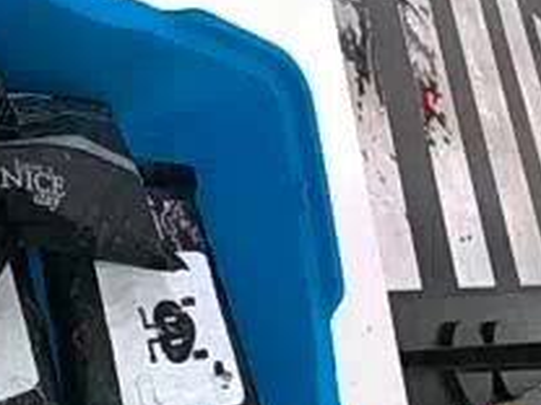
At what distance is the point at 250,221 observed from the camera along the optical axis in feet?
0.876

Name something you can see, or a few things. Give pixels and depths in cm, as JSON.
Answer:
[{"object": "dark package", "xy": [89, 219], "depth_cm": 18.7}]

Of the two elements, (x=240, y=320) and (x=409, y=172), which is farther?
(x=409, y=172)

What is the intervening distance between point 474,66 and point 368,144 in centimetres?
146.4

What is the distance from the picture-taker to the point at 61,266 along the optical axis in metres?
0.210

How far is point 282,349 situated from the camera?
0.834 ft

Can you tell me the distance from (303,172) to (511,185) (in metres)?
3.164

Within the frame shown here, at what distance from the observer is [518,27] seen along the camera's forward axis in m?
4.140

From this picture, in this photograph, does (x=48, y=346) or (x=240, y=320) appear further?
(x=240, y=320)

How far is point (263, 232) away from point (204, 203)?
35 millimetres

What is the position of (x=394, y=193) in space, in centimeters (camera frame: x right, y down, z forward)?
(44.4, -3.7, 216.7)

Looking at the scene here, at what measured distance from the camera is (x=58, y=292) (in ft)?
0.683

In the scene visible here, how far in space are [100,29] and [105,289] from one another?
3.94 inches

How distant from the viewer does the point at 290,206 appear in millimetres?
261

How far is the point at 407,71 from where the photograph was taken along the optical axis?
2537 millimetres

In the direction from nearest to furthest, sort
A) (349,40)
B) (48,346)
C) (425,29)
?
1. (48,346)
2. (349,40)
3. (425,29)

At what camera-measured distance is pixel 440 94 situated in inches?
108.69

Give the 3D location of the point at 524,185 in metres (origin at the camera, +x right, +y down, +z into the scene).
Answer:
(1.388, -0.101, 3.349)
